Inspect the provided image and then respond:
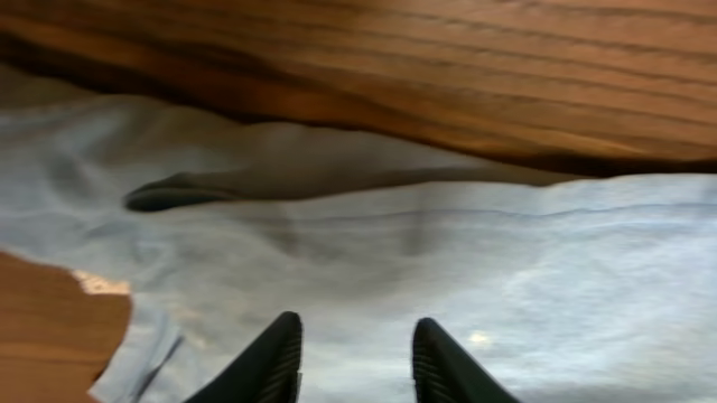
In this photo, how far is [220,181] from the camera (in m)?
0.093

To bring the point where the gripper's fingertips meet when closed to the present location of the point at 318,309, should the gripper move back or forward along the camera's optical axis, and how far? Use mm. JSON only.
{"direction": "forward", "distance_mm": 30}

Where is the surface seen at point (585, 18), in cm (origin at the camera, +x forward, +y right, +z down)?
(8.4, 5.3, -4.3)

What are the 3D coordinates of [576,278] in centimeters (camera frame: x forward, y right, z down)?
(12.1, 7.2, 2.5)

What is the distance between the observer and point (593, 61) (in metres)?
0.090

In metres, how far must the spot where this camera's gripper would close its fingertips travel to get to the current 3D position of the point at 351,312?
0.032

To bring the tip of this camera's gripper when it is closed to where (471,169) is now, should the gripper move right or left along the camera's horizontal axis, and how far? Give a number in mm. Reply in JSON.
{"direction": "right", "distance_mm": 32}

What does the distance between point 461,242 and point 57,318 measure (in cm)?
18.1

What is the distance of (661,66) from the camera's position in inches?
3.59

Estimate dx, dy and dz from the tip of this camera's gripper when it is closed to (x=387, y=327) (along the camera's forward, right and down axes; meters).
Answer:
(0.037, 0.011, 0.012)

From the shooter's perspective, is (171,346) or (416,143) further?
(171,346)

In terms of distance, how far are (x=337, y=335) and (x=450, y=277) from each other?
4.7 cm

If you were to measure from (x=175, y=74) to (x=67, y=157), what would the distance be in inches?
1.27

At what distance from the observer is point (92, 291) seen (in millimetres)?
151

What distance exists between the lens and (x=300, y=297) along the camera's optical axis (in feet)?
0.401

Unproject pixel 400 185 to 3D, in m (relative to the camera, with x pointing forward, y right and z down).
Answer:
(0.100, 0.011, -0.005)

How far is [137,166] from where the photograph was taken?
0.082m

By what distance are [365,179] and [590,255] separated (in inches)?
3.03

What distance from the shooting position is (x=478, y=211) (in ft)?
0.337

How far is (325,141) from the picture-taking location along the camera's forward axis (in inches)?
3.88

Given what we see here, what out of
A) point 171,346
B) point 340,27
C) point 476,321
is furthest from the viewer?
point 171,346

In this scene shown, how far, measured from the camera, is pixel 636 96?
0.096 m

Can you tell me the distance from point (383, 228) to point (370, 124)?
3.0 cm

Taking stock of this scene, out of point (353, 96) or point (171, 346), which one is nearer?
point (353, 96)

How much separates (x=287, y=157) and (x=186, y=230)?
35mm

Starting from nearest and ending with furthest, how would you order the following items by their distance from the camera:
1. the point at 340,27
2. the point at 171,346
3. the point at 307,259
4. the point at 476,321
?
the point at 340,27 < the point at 307,259 < the point at 476,321 < the point at 171,346

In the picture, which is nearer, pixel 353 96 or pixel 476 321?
pixel 353 96
